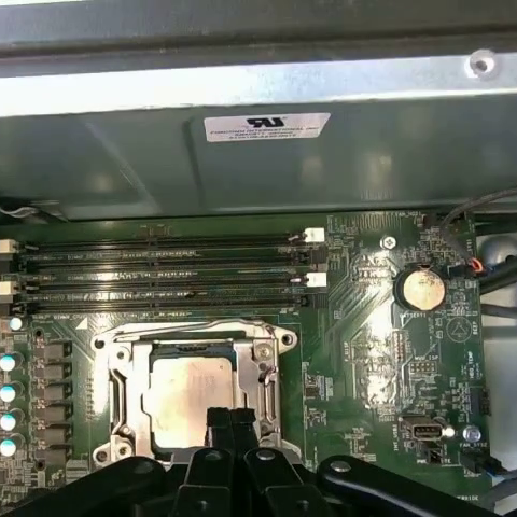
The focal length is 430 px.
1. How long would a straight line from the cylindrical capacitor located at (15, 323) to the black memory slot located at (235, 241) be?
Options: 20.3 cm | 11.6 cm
11.6 cm
